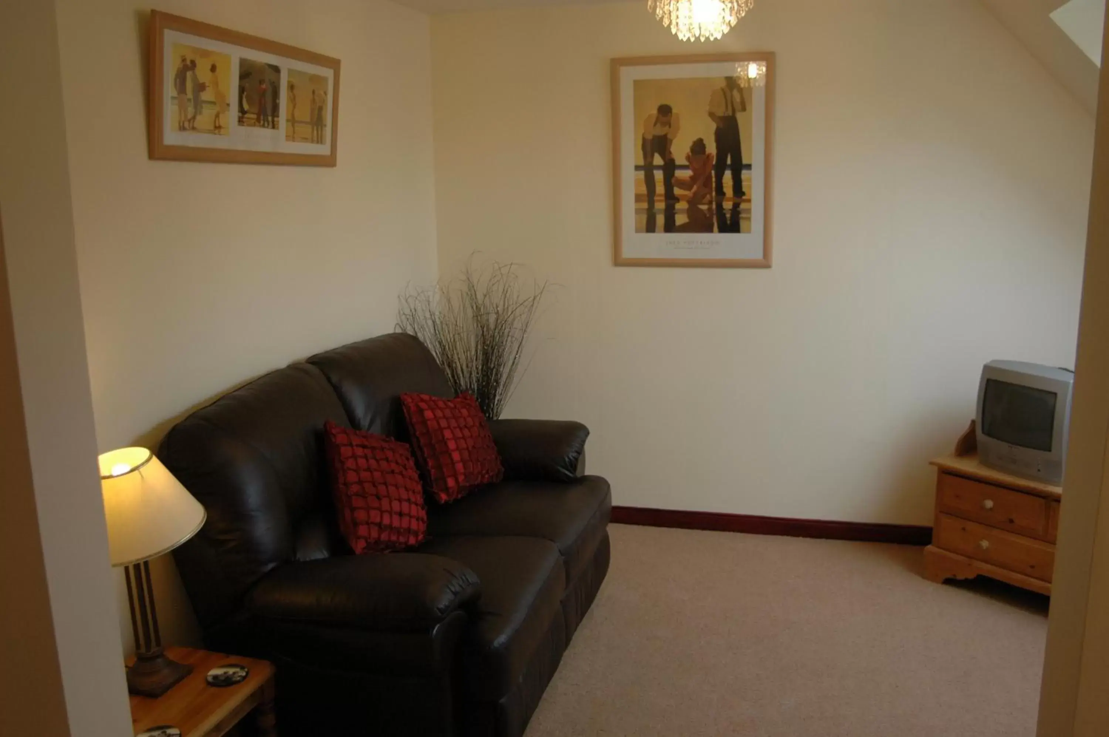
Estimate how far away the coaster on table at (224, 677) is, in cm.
240.6
